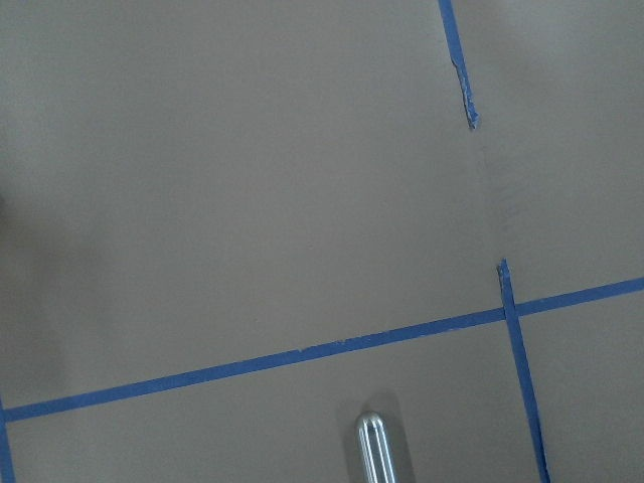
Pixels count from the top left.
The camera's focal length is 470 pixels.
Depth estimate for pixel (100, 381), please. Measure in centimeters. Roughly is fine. 36 cm
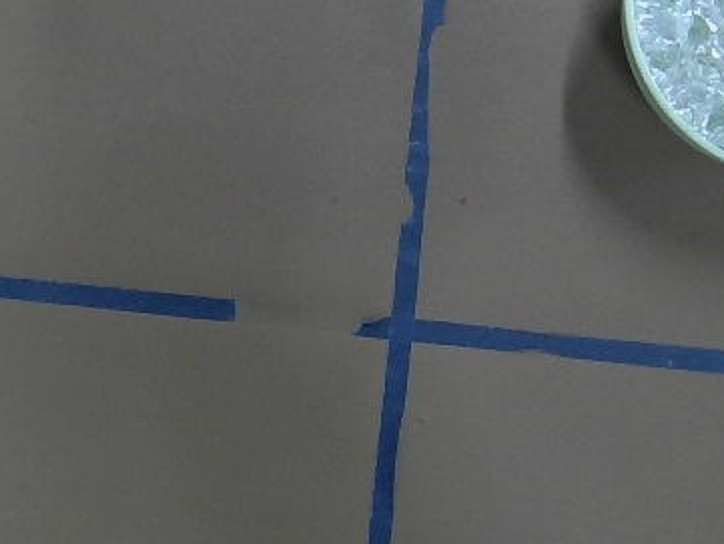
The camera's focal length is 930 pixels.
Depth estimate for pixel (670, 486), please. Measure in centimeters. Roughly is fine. 40 cm
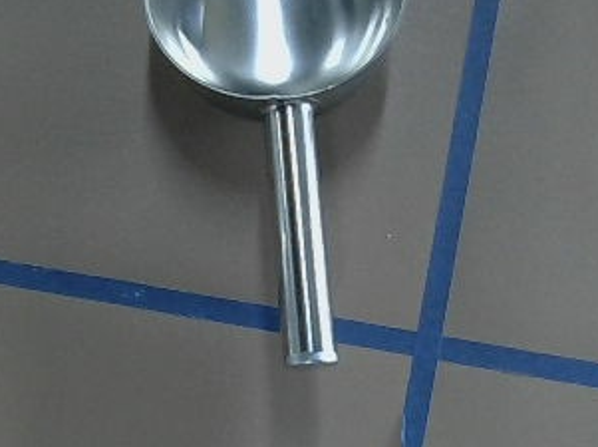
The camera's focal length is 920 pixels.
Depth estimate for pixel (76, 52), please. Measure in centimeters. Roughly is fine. 38 cm
